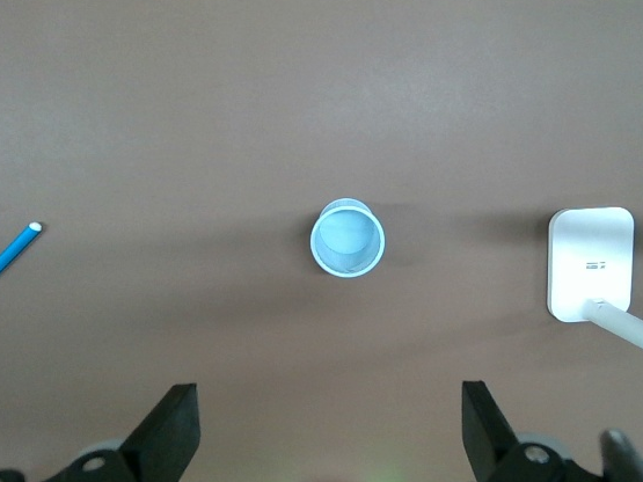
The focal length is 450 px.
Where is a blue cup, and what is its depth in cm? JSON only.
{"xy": [348, 238], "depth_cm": 63.5}
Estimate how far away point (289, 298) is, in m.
0.655
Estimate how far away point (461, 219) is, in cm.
64.6
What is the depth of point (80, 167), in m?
0.618
